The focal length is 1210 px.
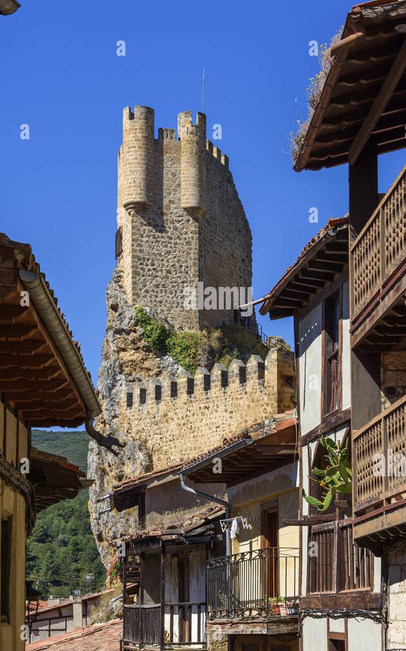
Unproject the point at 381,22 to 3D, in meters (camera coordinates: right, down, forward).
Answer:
(1.76, -2.99, 11.93)

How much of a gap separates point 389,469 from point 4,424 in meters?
4.07

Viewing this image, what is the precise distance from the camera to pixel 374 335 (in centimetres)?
1397

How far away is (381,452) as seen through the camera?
12.6 m

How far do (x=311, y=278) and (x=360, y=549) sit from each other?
4792 mm

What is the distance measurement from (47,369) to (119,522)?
1593 inches

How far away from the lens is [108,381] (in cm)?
5439

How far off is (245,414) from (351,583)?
27.2 metres

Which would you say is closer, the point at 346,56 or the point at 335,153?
the point at 346,56

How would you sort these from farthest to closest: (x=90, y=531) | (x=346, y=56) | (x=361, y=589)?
1. (x=90, y=531)
2. (x=361, y=589)
3. (x=346, y=56)

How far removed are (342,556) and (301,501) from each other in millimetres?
2995

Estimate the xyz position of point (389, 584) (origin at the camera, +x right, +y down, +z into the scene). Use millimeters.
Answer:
(2103, 2927, 13614)

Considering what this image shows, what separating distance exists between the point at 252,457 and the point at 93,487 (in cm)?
3617

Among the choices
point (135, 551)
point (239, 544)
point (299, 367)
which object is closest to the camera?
point (299, 367)

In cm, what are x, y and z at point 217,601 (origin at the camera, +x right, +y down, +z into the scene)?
(26, 506, 2211)

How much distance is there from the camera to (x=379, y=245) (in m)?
13.3

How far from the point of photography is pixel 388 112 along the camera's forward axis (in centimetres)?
1449

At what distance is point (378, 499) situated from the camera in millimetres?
12590

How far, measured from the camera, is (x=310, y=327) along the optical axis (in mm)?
19870

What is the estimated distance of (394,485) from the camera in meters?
12.0

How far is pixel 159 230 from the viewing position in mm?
57732

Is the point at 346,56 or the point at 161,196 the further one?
the point at 161,196
